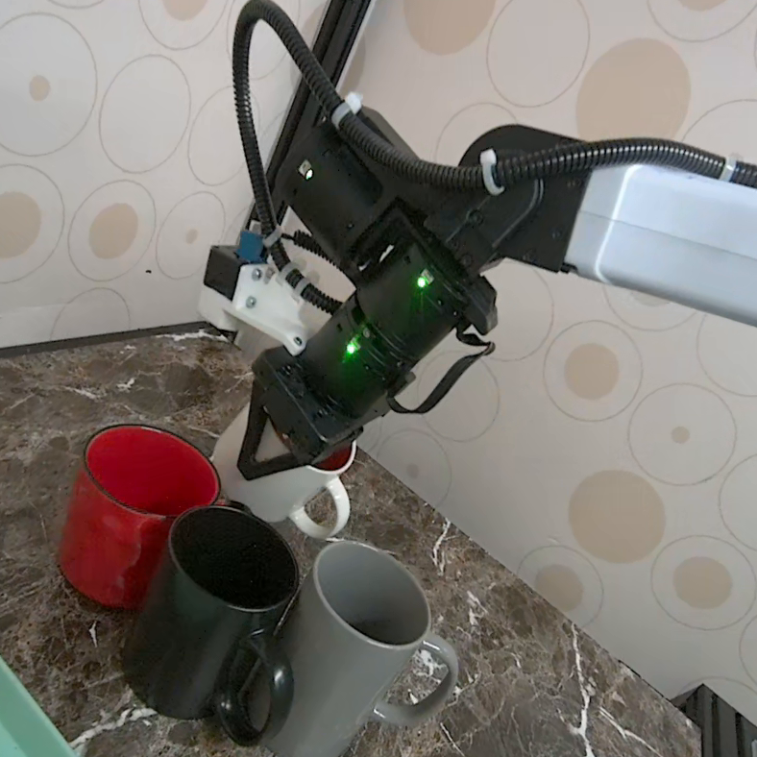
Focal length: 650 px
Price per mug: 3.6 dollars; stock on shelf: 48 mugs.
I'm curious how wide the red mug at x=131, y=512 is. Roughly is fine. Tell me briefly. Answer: roughly 6 cm
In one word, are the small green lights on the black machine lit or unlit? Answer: Lit
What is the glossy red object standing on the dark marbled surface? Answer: It is a mug.
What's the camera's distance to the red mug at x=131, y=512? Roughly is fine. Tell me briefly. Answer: Roughly 38 cm from the viewpoint.
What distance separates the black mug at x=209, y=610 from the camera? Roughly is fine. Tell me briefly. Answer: About 35 cm from the camera.
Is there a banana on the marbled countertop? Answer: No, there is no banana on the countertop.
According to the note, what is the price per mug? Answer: 3.6 dollars
